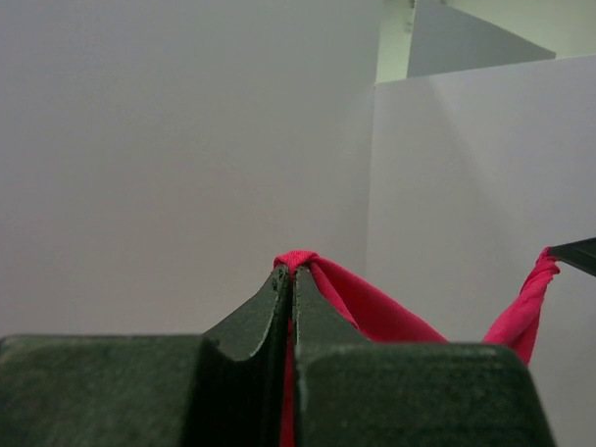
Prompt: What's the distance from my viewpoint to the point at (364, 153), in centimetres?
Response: 118.1 centimetres

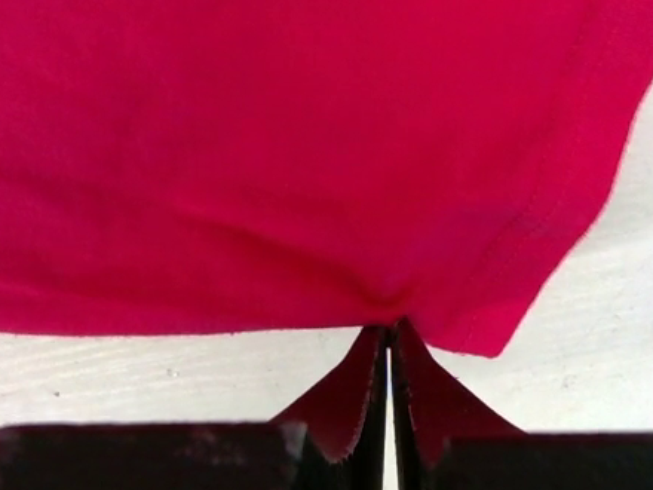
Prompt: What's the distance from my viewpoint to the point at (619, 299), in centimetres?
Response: 16.3 centimetres

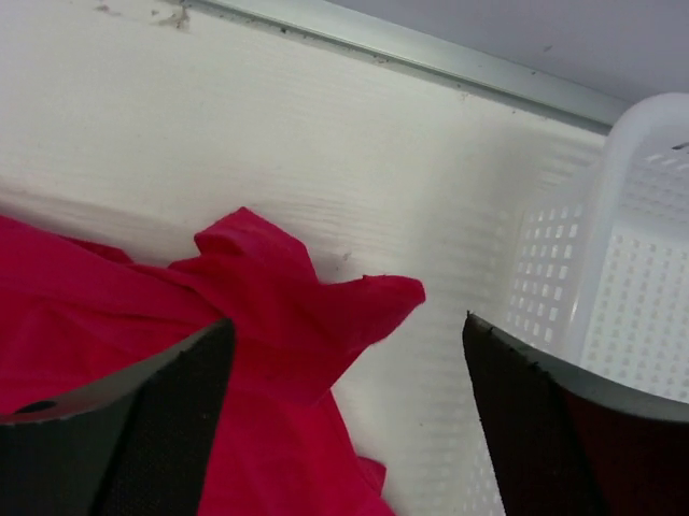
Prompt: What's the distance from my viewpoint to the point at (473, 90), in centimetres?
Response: 26.6 centimetres

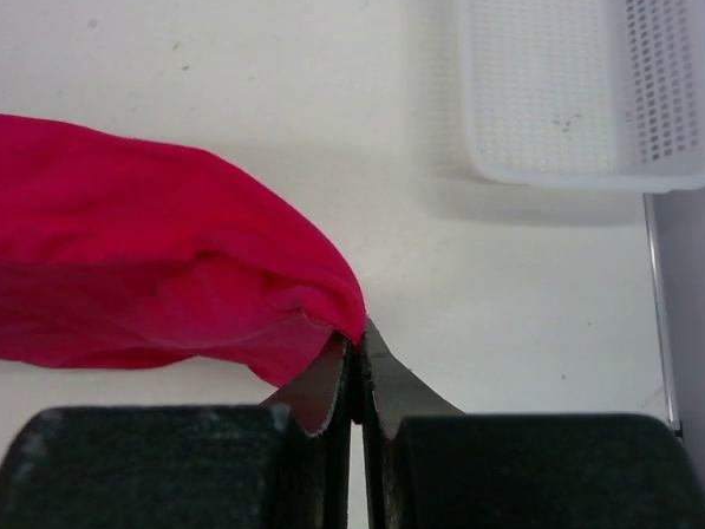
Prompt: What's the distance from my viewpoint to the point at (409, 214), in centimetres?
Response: 50.8 centimetres

